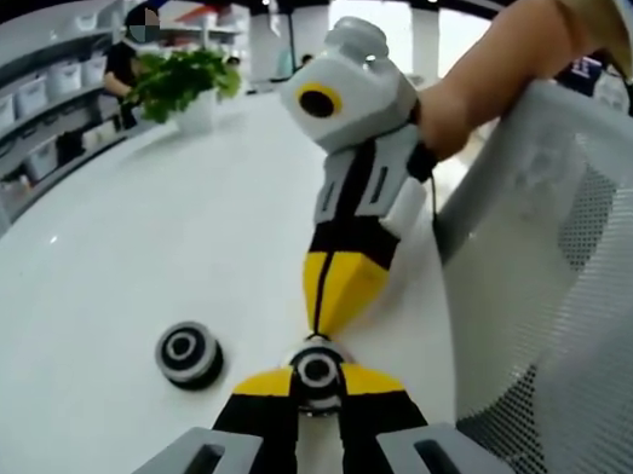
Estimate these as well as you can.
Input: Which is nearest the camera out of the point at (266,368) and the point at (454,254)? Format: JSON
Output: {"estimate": "point at (266,368)"}
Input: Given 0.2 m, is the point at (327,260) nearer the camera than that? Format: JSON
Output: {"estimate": true}
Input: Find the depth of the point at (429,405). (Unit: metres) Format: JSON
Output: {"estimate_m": 0.113}
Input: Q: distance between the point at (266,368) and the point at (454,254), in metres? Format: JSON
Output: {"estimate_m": 0.208}
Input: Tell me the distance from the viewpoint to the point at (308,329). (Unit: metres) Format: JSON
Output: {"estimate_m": 0.160}
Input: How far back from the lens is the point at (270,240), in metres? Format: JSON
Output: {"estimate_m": 0.238}
